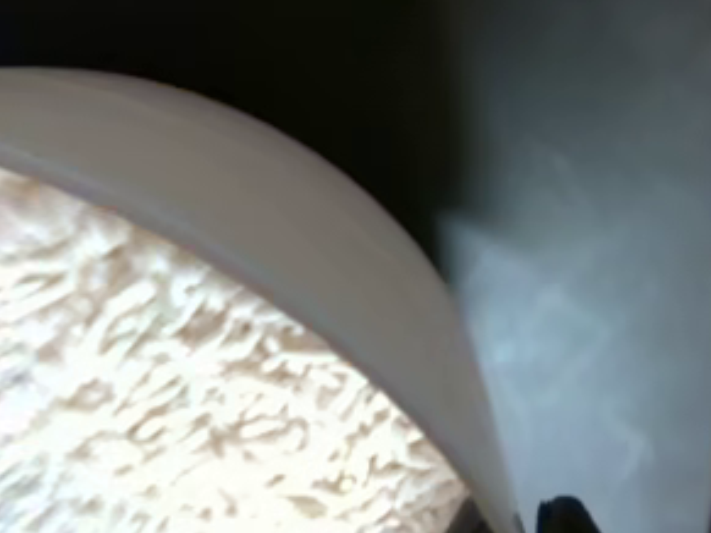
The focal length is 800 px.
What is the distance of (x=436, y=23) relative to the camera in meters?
0.103

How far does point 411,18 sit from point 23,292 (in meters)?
0.066

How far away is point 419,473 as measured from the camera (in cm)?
12.5

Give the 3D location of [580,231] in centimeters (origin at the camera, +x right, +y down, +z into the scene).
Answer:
(3.4, -0.5, 11.7)

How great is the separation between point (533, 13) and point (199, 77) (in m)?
0.044

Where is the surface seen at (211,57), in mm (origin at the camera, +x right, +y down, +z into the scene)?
(-18, -27, 107)

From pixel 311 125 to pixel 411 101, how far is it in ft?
0.046

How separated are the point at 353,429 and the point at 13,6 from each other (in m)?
0.073

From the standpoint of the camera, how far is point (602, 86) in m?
0.106

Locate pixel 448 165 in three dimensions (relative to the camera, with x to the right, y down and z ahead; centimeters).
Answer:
(1.3, -1.4, 11.3)

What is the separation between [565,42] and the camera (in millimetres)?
103

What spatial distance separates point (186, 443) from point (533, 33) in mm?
81

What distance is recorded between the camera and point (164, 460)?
132 millimetres

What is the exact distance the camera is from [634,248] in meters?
0.118

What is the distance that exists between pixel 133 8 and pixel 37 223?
32 mm

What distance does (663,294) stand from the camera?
0.122 m

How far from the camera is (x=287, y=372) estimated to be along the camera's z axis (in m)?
0.124

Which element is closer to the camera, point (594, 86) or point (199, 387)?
point (594, 86)

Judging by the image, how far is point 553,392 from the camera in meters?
0.132

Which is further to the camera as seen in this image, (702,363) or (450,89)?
(702,363)
